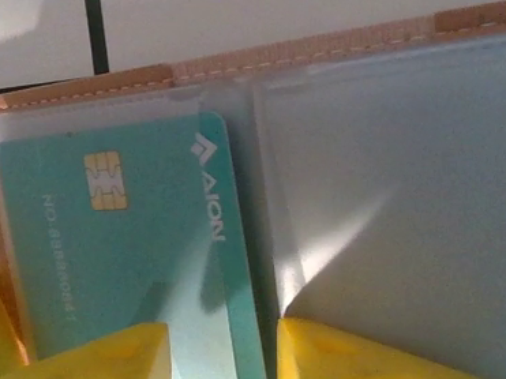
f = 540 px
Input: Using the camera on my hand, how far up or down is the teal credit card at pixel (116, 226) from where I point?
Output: up 1.4 centimeters
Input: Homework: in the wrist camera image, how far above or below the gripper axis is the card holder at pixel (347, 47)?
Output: up 4.9 centimeters
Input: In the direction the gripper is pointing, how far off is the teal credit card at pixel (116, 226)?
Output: roughly 1.6 centimeters
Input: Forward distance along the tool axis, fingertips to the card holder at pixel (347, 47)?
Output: roughly 1.7 centimeters
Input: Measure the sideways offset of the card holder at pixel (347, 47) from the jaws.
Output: right 2.0 centimeters
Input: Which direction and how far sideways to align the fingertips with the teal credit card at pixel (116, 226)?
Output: left 2.0 centimeters
